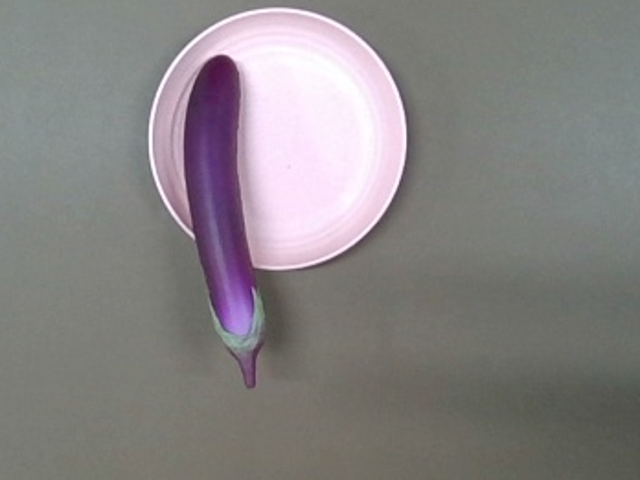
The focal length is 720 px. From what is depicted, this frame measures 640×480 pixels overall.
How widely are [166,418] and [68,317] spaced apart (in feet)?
0.386

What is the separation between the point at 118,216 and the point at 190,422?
18.2 cm

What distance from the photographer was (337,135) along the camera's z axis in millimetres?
573

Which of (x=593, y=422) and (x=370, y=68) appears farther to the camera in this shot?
(x=593, y=422)

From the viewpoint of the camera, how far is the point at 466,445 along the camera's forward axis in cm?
59.8

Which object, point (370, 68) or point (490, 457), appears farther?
point (490, 457)

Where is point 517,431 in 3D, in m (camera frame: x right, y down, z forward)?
(0.165, 0.161, 0.598)

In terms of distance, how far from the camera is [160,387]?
58.7 centimetres

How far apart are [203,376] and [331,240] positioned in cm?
15.7

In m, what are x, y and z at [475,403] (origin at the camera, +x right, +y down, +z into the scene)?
(0.129, 0.137, 0.595)

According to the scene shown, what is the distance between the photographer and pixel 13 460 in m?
0.587

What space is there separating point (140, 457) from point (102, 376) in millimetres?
77

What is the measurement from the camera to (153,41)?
1.859 feet

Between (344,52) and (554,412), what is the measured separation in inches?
13.41

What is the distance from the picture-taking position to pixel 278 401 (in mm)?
590

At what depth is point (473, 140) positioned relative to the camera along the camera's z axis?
1.905ft

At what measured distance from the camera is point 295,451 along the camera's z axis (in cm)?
59.4

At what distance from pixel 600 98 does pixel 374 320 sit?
9.88 inches

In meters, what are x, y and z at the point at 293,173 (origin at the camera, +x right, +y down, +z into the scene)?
(-0.022, -0.052, 0.573)

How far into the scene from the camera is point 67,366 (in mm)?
583
